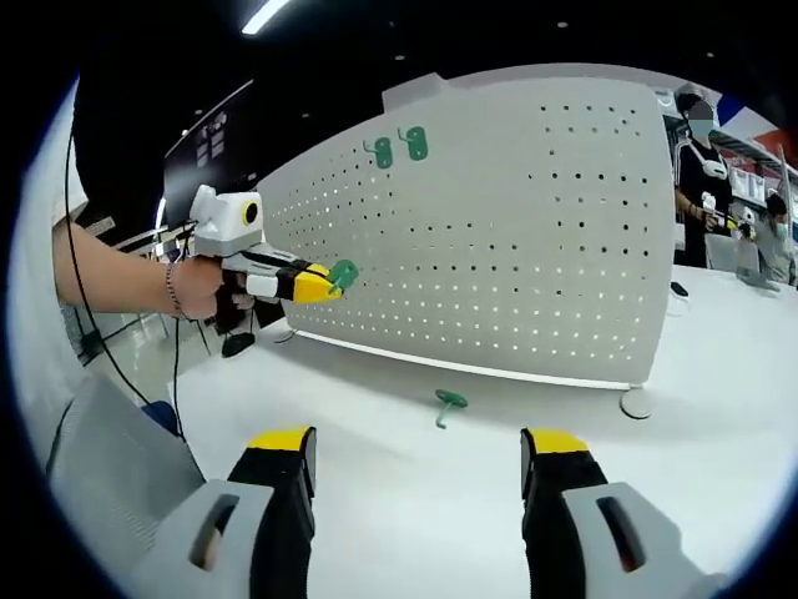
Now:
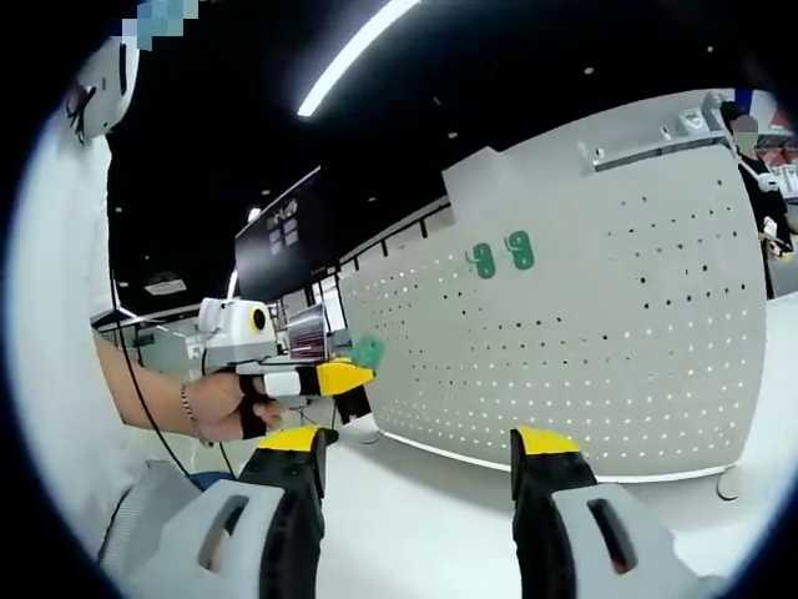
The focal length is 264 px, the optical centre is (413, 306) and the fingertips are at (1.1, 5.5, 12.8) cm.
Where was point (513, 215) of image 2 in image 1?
[415, 114]
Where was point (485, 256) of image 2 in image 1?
[384, 148]
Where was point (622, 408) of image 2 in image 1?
[530, 318]
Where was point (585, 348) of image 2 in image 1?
[493, 255]
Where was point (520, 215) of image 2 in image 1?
[422, 114]
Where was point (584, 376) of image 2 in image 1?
[491, 282]
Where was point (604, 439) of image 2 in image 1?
[512, 348]
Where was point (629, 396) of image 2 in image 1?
[536, 307]
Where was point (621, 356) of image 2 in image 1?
[530, 267]
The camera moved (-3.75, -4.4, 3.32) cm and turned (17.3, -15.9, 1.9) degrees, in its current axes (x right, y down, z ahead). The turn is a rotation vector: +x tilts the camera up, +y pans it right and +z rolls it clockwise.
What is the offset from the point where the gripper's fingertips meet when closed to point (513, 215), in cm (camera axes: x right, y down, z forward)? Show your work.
Same point in image 1: (415, 114)
Lens distortion: too large to triangulate
Depth by eye ≈ 27.8 cm
Right of the camera ≈ 11.5 cm
Down from the camera ≈ -10.6 cm
From the fingertips = (right, down, depth) - fingertips = (11.5, -10.6, 27.8) - (1.1, 5.5, 12.8) = (10.4, -16.1, 15.0) cm
Would closing now pinch that exact spot? no
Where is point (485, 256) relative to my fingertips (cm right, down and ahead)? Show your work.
Same point in image 1: (384, 148)
Lens distortion: too large to triangulate
Depth by eye ≈ 31.5 cm
Right of the camera ≈ 8.9 cm
Down from the camera ≈ -6.3 cm
From the fingertips = (right, down, depth) - fingertips = (8.9, -6.3, 31.5) - (1.1, 5.5, 12.8) = (7.8, -11.8, 18.7) cm
Would closing now pinch that exact spot? no
